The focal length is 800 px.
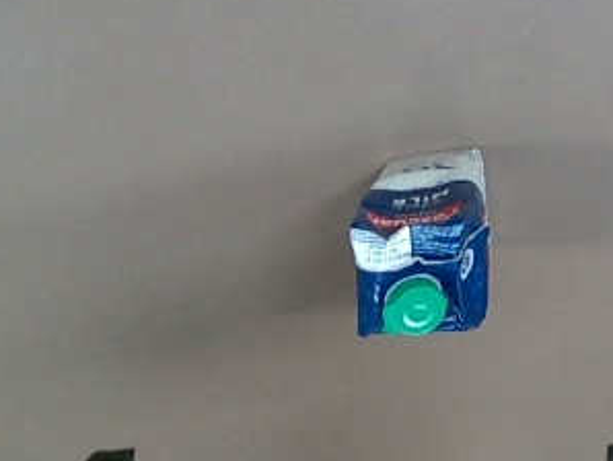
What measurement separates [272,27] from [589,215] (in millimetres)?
280

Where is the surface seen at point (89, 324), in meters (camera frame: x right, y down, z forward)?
(-0.174, 0.075, 0.688)

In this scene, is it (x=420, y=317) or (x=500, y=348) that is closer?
(x=420, y=317)

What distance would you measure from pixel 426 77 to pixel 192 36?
0.178m

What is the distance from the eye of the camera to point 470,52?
22.58 inches

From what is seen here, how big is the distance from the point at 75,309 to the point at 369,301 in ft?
1.103

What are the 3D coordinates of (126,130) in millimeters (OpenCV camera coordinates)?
(-137, -78, 636)

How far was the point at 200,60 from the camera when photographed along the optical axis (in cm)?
61.0

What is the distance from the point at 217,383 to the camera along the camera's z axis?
0.685 m

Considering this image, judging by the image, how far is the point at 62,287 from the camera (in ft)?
2.239

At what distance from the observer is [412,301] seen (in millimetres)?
423

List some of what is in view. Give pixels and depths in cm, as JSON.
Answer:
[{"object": "milk", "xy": [420, 245], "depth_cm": 41.7}]

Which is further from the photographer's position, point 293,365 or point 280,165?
point 293,365

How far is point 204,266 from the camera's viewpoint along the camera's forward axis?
0.657 metres

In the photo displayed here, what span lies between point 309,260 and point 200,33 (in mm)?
193

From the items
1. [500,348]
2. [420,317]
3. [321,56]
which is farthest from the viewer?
[500,348]

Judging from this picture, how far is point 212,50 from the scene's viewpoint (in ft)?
1.989

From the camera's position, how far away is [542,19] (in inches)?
21.96
